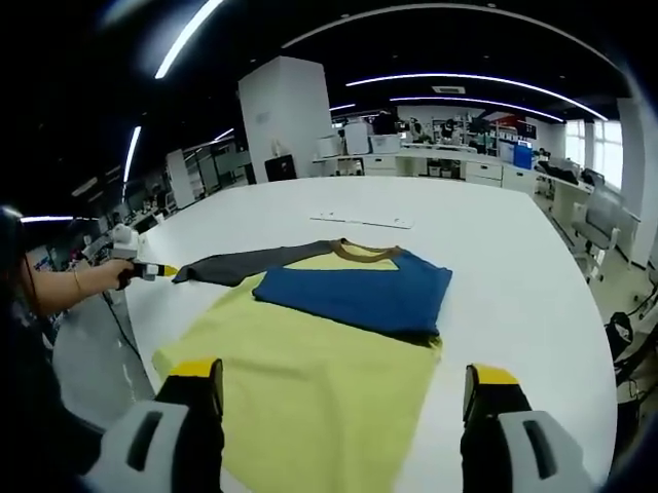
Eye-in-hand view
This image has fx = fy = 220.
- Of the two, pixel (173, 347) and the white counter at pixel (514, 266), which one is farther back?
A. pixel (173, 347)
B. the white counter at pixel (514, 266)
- B.
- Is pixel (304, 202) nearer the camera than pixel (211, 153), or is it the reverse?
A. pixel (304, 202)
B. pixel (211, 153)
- A.
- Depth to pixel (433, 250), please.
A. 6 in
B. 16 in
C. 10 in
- B.
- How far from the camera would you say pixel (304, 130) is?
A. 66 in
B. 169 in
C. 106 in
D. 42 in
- C.
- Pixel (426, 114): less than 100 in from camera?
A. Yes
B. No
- B.
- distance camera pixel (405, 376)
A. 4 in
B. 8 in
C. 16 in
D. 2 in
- B.
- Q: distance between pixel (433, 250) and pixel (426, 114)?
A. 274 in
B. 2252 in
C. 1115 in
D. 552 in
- A.
